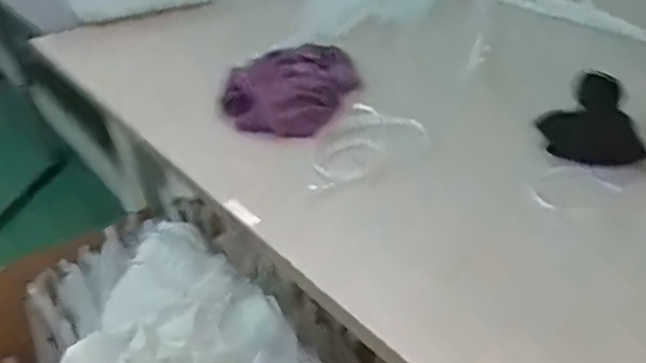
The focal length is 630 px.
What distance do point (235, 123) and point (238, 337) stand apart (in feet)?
0.781

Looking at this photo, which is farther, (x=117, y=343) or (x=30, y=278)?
(x=30, y=278)

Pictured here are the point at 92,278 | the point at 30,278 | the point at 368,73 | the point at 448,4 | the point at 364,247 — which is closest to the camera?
the point at 364,247

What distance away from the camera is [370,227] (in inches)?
23.54

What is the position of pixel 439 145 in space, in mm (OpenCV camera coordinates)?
(120, -37, 648)

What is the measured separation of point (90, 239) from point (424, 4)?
0.690m

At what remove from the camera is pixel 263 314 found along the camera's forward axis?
673mm

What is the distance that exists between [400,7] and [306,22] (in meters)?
0.184

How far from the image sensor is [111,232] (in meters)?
0.957

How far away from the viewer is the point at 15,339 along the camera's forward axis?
3.307ft

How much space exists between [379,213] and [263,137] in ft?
0.579

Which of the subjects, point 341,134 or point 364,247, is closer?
point 364,247

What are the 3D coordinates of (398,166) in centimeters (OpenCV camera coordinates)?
(7.5, -1.5, 62.7)

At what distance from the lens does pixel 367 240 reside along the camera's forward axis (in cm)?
59.6

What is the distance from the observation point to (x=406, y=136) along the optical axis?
64.7 centimetres

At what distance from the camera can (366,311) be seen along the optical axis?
596 mm

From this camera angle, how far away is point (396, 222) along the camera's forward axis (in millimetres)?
605

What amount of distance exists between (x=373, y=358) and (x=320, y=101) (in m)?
0.299

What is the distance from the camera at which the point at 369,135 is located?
0.662 m

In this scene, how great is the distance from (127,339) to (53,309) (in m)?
0.263

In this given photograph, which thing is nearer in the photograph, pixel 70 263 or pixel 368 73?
pixel 368 73

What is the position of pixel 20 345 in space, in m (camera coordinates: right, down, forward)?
(-0.492, 0.267, 1.024)

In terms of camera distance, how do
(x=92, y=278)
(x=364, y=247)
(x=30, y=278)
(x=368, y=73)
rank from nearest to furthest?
(x=364, y=247) < (x=368, y=73) < (x=30, y=278) < (x=92, y=278)
